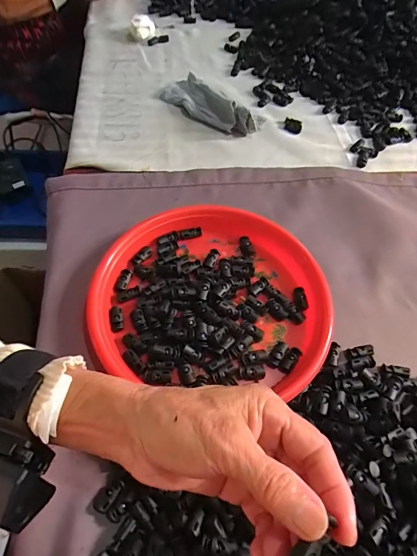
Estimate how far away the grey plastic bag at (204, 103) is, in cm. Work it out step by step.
Opposite edges: (170, 83), (250, 134)
Real size ≈ 15.6 cm
Size in pixels = sqrt((250 - 170)^2 + (134 - 83)^2) = 95 px
Focal length ≈ 370 px
Distance from the camera = focal length * real size / size in pixels = 370 * 15.6 / 95 = 60.8 cm
